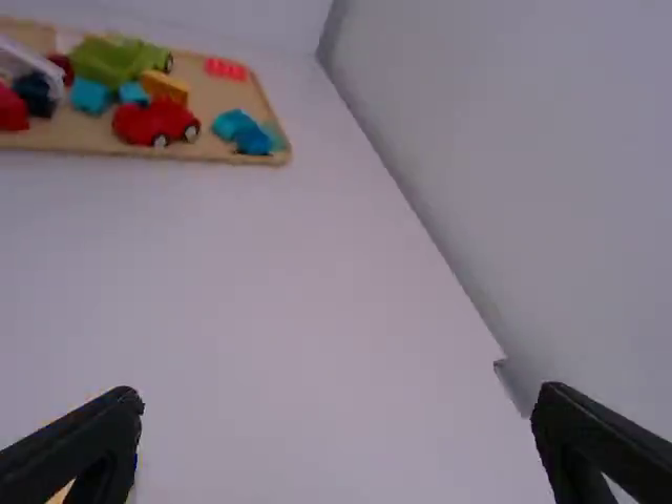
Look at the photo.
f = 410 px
Could you estimate how far the wooden tray is from the camera?
A) 1957 mm
B) 4079 mm
C) 451 mm
D) 939 mm
C)
Planning a pinch grasp on the red car at pixel (158, 123): how wide is it?
A) 195 mm
B) 92 mm
B)
